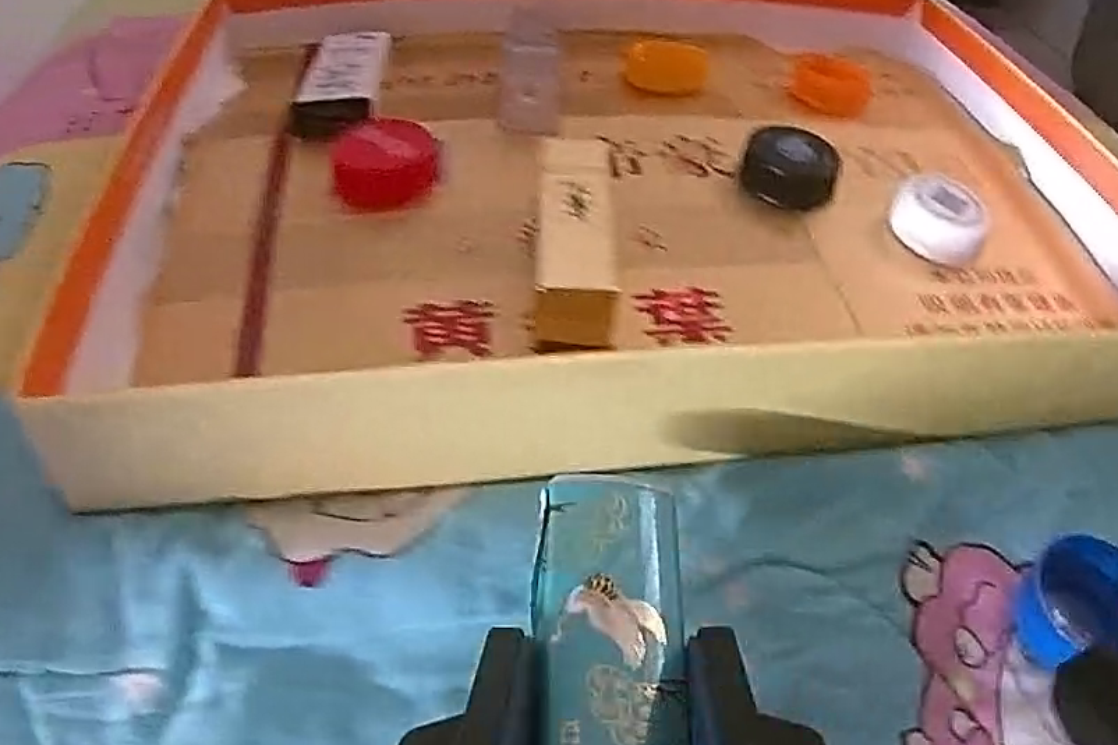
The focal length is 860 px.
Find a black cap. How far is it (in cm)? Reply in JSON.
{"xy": [791, 165], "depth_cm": 23.3}
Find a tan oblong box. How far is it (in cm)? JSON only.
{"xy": [579, 253], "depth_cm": 18.8}
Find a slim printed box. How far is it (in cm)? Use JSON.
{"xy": [609, 740], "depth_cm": 11.1}
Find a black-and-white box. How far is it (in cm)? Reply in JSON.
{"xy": [345, 83], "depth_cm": 24.2}
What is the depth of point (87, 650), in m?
0.13
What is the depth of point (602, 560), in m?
0.13
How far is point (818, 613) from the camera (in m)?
0.15
